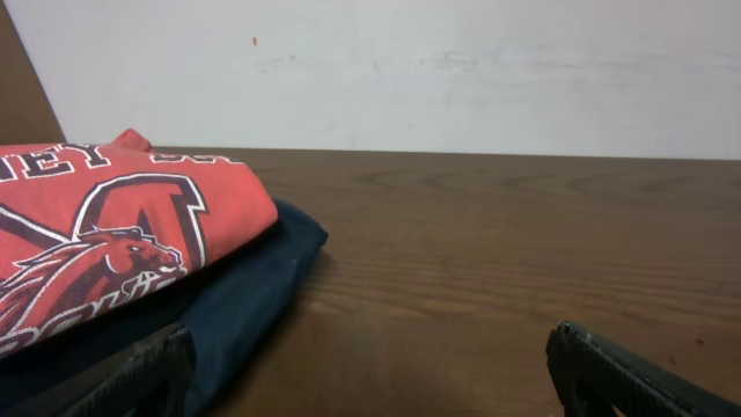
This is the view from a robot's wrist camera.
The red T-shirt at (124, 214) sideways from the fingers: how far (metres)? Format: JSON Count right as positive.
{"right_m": -0.134}
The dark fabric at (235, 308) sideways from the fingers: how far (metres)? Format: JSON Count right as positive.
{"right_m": -0.090}
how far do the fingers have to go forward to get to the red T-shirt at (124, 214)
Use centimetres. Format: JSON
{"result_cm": 10.9}
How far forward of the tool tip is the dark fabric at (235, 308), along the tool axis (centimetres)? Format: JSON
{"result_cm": 12.2}
